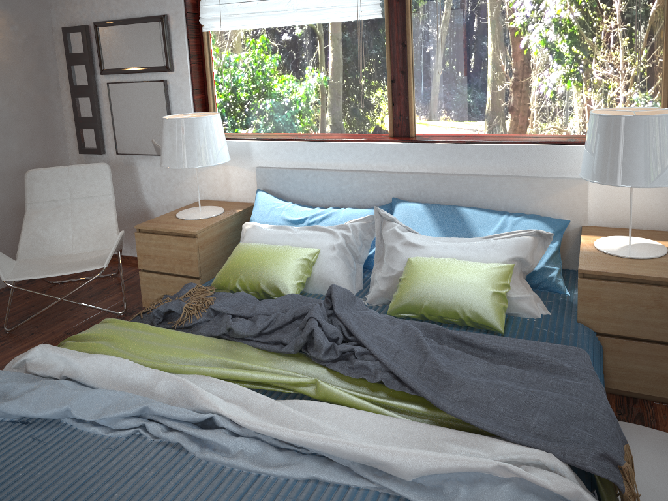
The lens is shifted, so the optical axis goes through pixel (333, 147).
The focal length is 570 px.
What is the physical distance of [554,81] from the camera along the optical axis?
9.44 feet

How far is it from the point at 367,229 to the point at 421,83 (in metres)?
0.89

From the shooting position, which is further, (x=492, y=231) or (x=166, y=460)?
(x=492, y=231)

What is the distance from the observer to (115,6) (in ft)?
12.5

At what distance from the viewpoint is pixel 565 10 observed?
9.19 feet

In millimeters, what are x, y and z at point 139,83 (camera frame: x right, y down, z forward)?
(-1286, -424, 3772)

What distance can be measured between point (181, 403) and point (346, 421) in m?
0.52

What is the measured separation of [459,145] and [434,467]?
1844 millimetres

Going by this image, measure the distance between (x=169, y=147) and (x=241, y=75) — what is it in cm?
74

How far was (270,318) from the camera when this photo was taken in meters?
2.12

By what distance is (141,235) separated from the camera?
3177mm

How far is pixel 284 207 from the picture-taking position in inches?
126

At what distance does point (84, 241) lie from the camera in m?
3.54

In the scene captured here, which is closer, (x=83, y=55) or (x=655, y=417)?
(x=655, y=417)

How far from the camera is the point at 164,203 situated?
154 inches

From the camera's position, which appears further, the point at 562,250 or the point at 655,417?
the point at 562,250

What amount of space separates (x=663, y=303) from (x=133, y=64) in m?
3.26

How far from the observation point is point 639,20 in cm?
268

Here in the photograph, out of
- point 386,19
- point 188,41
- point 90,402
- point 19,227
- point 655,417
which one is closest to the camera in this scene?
point 90,402

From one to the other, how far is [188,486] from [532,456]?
34.4 inches

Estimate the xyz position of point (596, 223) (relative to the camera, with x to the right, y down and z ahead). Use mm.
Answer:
(1278, 371, 2771)

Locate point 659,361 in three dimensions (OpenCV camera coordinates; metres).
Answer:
(1.23, 0.81, 2.16)

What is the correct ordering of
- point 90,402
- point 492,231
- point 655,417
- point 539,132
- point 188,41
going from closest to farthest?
point 90,402
point 655,417
point 492,231
point 539,132
point 188,41
